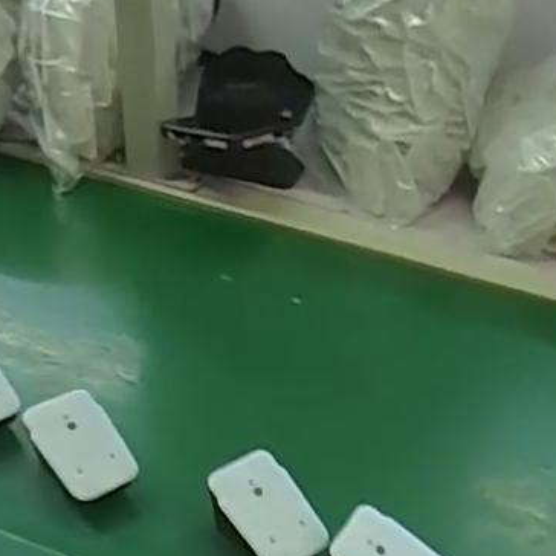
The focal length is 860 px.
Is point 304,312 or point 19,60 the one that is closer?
point 304,312

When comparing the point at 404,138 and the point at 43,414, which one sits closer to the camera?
the point at 43,414

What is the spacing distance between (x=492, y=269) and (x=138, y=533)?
396 mm

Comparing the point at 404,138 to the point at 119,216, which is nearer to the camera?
the point at 404,138

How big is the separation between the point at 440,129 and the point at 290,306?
198 mm

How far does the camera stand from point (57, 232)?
816mm

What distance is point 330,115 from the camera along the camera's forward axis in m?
0.809

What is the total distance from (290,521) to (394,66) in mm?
414

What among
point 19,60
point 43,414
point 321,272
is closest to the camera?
point 43,414

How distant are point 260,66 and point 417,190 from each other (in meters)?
0.238

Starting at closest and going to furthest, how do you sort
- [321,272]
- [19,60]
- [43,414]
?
1. [43,414]
2. [321,272]
3. [19,60]

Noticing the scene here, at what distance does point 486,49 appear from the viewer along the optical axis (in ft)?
2.428

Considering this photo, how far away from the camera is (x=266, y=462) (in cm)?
48.8

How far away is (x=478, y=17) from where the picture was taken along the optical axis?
0.694 m

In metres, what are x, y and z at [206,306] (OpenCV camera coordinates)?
(-0.060, 0.025, 0.745)

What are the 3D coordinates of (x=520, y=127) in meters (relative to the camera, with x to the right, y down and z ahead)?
(0.206, -0.128, 0.734)

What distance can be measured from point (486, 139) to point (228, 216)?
239 mm

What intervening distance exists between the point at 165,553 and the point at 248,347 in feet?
0.897

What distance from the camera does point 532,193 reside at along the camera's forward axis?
0.702 meters

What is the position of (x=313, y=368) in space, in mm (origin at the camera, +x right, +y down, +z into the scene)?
(31, 78, 736)

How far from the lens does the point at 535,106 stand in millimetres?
731

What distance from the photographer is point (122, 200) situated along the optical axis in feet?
2.670

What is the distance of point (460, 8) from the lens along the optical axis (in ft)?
2.233
